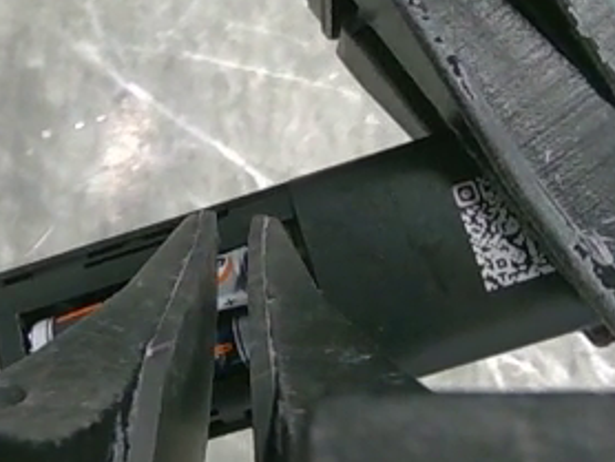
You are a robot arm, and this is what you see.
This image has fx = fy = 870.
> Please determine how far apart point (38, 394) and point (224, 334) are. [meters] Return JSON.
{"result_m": 0.07}
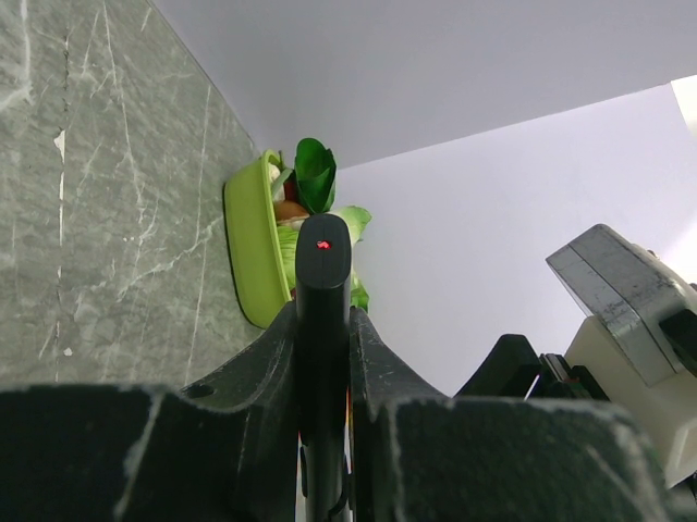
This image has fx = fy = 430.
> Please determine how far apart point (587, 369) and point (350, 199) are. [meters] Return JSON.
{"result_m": 0.84}
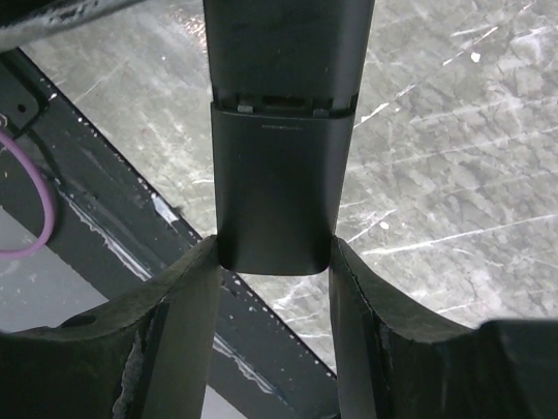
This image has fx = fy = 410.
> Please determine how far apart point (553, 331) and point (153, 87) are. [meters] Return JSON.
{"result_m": 0.31}
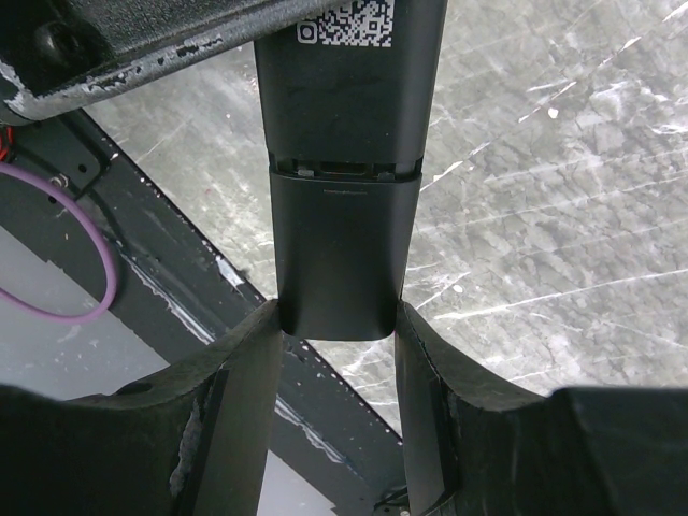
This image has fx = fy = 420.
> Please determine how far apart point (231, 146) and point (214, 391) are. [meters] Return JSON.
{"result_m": 0.26}
